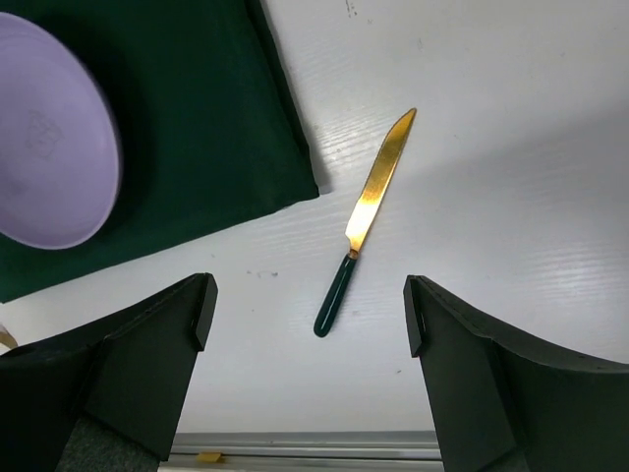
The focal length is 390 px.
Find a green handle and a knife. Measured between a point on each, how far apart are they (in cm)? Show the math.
Green handle: pixel (328, 312), depth ≈ 32.0 cm
Knife: pixel (378, 179), depth ≈ 28.0 cm
Difference in the image plane ≈ 11.0 cm
Depth difference = 32.0 - 28.0 = 4.0 cm
Total distance = √(difference in the image plane² + depth difference²) = √(11.0² + 4.0²) = 11.7 cm
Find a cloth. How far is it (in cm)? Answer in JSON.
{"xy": [189, 74], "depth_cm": 30.3}
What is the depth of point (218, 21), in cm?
28.1
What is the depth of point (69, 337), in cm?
8.6
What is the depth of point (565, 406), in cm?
5.3
